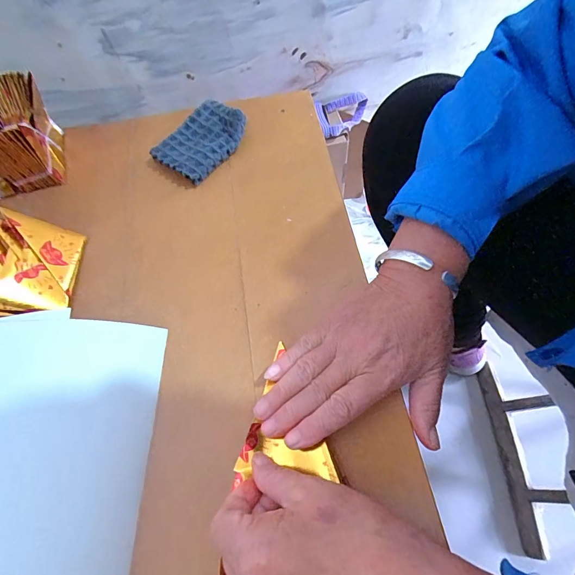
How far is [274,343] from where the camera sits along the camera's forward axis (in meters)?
0.311

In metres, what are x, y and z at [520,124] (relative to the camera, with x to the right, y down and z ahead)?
(0.181, -0.127, 0.277)

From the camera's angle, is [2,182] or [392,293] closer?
[392,293]

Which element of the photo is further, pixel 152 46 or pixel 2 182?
pixel 152 46

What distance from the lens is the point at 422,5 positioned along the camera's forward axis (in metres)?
0.577

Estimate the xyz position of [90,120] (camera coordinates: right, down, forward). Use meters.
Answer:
(-0.329, -0.279, 0.596)

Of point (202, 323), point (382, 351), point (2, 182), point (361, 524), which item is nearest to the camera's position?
point (361, 524)

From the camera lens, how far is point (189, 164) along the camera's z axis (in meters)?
0.399

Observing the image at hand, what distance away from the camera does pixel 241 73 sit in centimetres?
60.5

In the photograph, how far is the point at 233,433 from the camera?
0.283 meters

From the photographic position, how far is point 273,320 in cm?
32.3

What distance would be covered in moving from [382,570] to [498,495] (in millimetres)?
517

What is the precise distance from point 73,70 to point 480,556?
94.8 cm

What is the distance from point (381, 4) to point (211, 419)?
0.654 m

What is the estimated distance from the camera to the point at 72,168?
0.422 metres

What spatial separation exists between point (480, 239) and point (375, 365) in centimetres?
13.4

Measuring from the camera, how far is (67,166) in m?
0.426

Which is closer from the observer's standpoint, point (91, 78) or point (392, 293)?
point (392, 293)

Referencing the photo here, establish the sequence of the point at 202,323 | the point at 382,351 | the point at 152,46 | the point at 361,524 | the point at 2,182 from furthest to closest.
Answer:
the point at 152,46 → the point at 2,182 → the point at 202,323 → the point at 382,351 → the point at 361,524

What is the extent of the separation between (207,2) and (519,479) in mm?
859

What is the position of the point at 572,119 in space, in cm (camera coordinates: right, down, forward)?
(21.2, -12.5, 26.5)

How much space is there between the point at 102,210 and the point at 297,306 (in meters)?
0.248

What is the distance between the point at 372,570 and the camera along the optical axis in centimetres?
17.7
